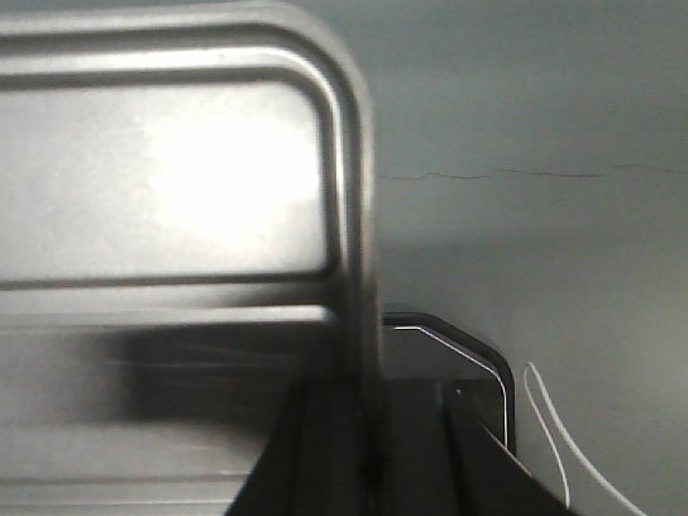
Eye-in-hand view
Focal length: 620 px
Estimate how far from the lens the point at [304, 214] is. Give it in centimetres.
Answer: About 13.0 centimetres.
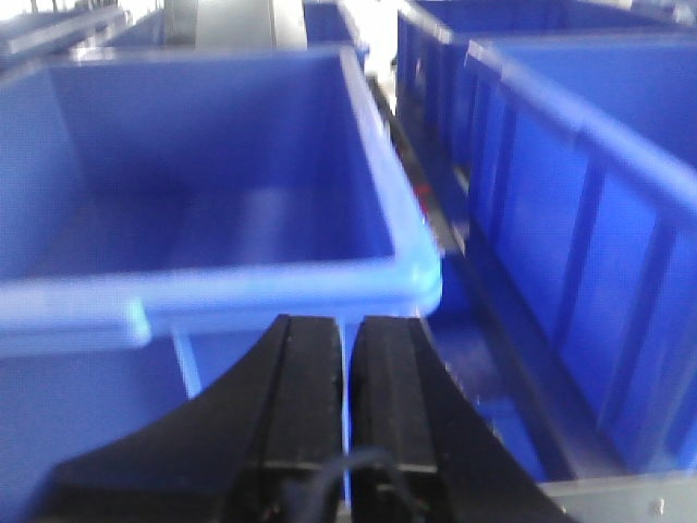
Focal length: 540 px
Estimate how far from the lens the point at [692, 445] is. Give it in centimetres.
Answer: About 29.1 centimetres.
